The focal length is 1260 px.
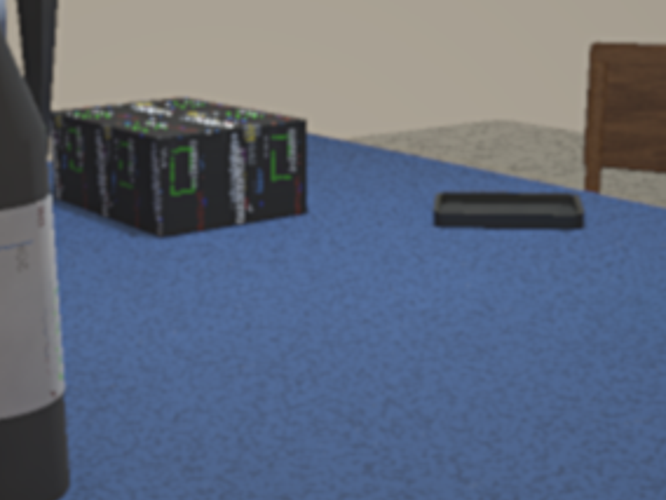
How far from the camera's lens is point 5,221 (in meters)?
0.427

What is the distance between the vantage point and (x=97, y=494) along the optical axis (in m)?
0.471

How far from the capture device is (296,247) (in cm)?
85.0

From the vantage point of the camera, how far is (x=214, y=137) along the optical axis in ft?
2.909

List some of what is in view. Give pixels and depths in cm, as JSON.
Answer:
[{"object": "box", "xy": [179, 165], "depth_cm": 87.4}, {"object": "tray", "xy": [507, 219], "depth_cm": 89.5}]

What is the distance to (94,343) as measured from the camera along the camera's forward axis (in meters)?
0.650

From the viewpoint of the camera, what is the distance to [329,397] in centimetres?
57.3

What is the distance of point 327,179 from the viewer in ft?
3.556

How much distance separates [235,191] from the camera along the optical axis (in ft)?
2.973
